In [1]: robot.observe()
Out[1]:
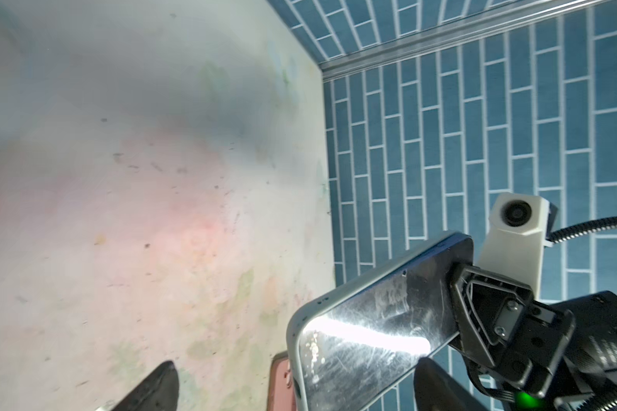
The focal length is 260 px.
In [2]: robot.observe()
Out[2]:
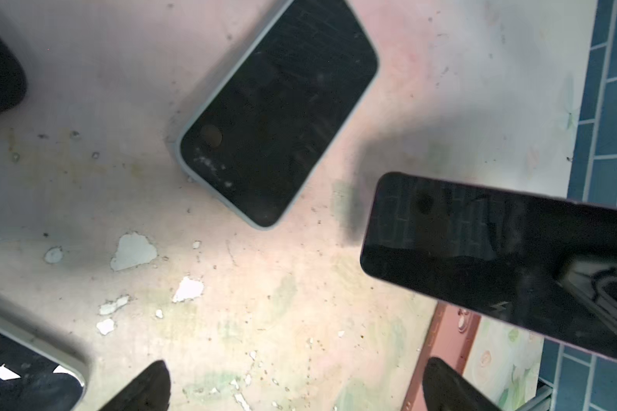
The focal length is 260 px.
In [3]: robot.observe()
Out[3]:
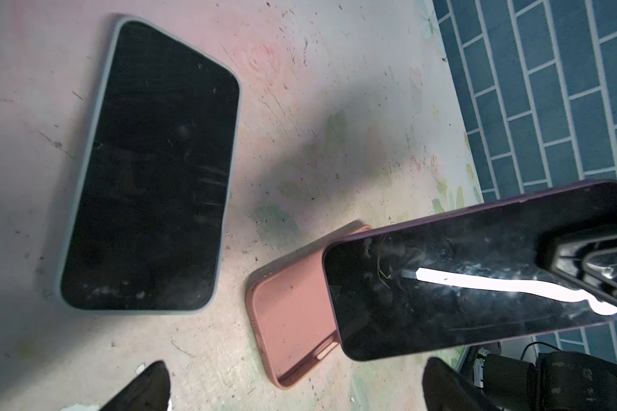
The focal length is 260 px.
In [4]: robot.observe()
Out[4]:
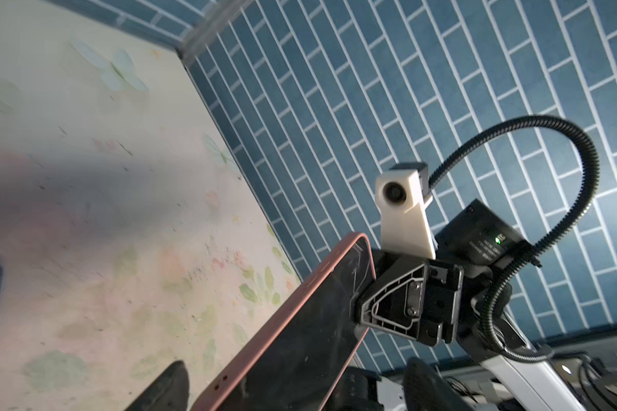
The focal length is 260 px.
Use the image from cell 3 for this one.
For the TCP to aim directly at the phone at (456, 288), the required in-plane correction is 3.2 inches to the right and 0.1 inches up.
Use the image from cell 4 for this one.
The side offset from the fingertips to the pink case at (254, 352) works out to 0.6 inches to the left.
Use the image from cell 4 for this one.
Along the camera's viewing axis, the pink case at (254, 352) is 4.5 inches out.
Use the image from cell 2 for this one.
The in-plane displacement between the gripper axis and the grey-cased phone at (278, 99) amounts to 0.3 inches to the left and 3.1 inches up.
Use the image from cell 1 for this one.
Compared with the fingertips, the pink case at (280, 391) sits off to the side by 0.7 inches to the left.
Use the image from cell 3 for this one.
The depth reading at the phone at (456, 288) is 5.0 inches.
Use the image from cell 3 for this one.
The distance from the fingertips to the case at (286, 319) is 4.1 inches.
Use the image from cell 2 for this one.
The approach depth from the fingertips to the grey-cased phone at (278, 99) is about 4.2 inches.
